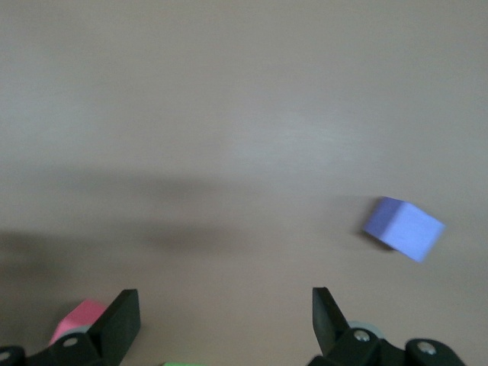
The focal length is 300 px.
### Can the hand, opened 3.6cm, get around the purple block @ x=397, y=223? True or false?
False

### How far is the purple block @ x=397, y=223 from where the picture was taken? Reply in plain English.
It's roughly 36.4cm from the lens.

